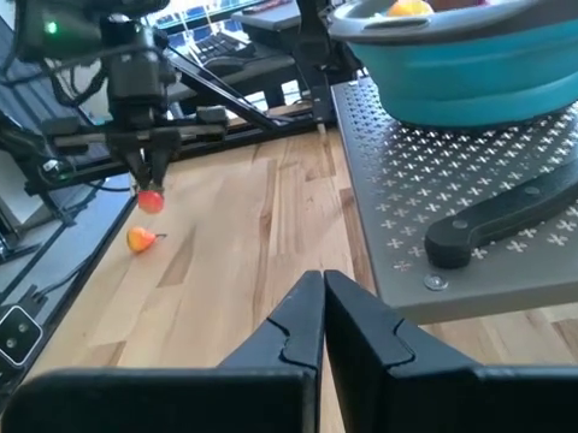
- whats closer to the camera the strawberry at (148, 201) or the spot at pixel (351, 363)
- The spot at pixel (351, 363) is closest.
- Check whether the spot at pixel (213, 207) lies at a greater depth than the spot at pixel (499, 201). Return a boolean.
- True
- The spot at pixel (284, 242) or the spot at pixel (489, 265), which one's closer?
- Closer: the spot at pixel (489, 265)
- Now find how far the strawberry at (148, 201) is from the spot at pixel (489, 265).
- My estimate is 13.7 inches.
- which one is more distant the spot at pixel (431, 301) or the spot at pixel (225, 46)
- The more distant is the spot at pixel (225, 46).
- how far apart the spot at pixel (351, 363) and the spot at pixel (284, 242)
- It's about 14.1 inches.
